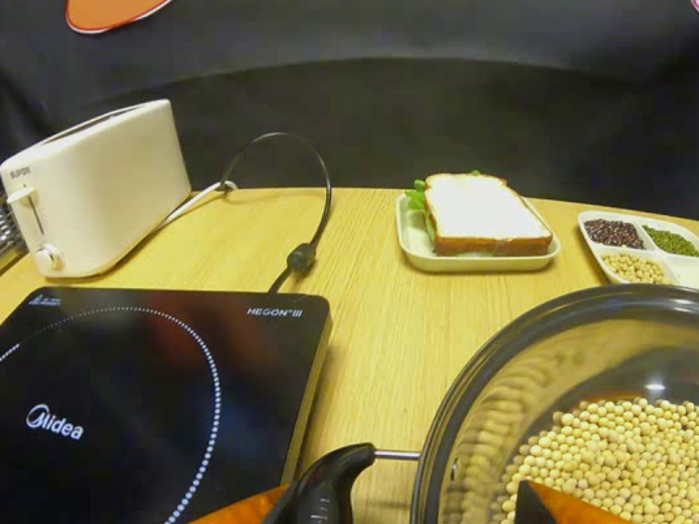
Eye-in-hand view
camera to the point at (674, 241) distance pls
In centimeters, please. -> 32.5
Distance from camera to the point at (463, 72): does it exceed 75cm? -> No.
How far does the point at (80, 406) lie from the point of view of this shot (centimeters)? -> 16.7
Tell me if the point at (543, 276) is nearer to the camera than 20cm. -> No.
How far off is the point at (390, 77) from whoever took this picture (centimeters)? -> 48.5
